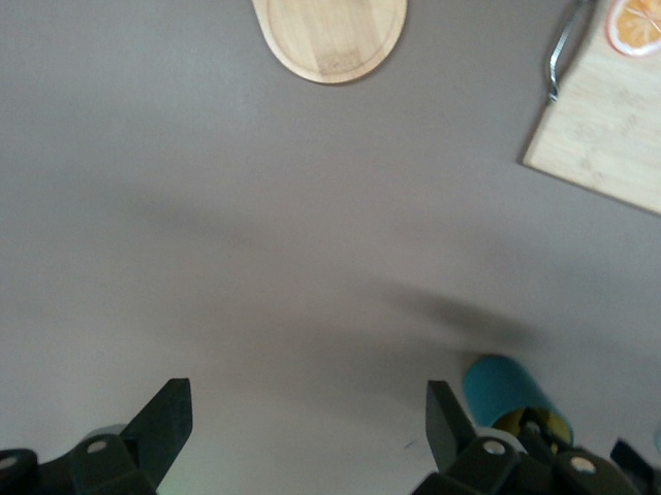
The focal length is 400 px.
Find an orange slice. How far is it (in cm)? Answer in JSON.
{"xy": [634, 20], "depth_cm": 34.8}
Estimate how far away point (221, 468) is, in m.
0.52
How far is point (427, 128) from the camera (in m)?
0.40
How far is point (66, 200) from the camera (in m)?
0.45
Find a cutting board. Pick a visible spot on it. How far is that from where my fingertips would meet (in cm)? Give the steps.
Where the fingertips would meet: pixel (308, 403), depth ≈ 16.4 cm
Cutting board: pixel (332, 41), depth ≈ 37.9 cm
Forward = object depth - fingertip depth = 37.9 - 16.4 = 21.5 cm
Right of the fingertips ≈ 0.9 cm
Down from the fingertips ≈ -26.3 cm
Straight-line distance = sqrt(forward^2 + right^2 + down^2) = sqrt(21.5^2 + 0.9^2 + (-26.3)^2) = 34.0 cm
